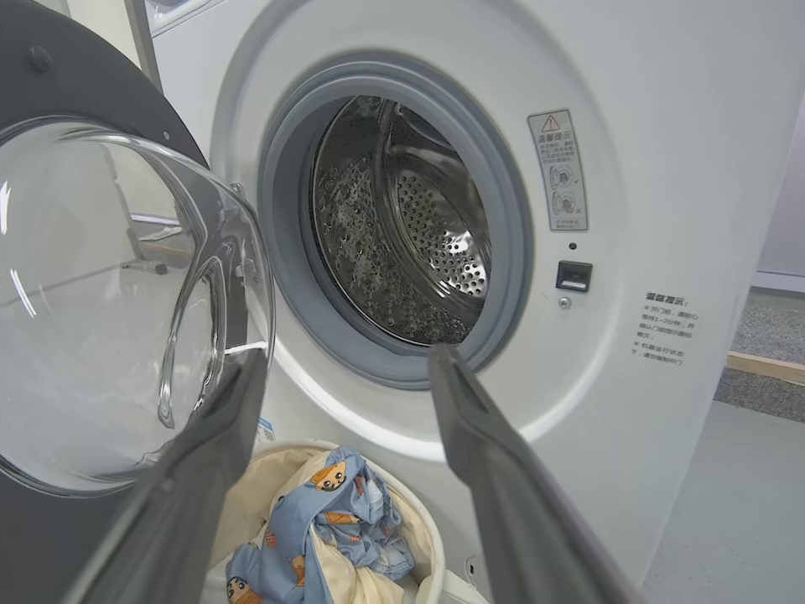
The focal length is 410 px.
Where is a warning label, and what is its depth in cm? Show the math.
Position in the image: (548, 124)
Edge pixels: (548, 112), (572, 229)
Size in the image = sqrt((572 - 548)**2 + (229 - 112)**2) = 119 px
Physical size ~ 8.4 cm
Distance = focal length * physical size / size in the image = 410 * 8.4 / 119 = 28.9 cm
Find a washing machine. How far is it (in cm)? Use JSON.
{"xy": [501, 160], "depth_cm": 31.0}
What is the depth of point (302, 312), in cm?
55.3
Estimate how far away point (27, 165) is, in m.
0.28
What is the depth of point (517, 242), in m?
0.32
